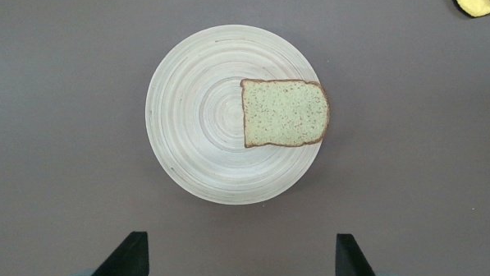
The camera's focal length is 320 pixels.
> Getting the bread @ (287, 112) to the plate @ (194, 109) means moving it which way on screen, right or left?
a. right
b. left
b
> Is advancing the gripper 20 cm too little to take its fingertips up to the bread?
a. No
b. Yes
b
